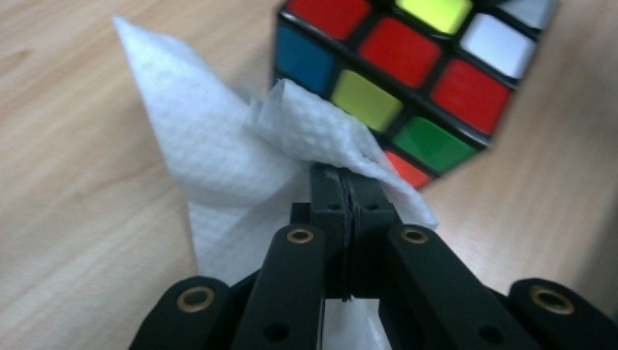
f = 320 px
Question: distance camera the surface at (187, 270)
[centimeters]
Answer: That's 9.9 centimeters.

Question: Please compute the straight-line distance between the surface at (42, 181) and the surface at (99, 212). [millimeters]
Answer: approx 22 millimeters

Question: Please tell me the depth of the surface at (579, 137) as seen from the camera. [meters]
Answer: The camera is 0.144 meters from the surface at (579, 137).

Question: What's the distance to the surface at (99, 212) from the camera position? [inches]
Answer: 4.0 inches.

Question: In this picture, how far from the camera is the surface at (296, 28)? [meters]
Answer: Roughly 0.071 meters.

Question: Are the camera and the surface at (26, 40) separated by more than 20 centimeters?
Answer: no

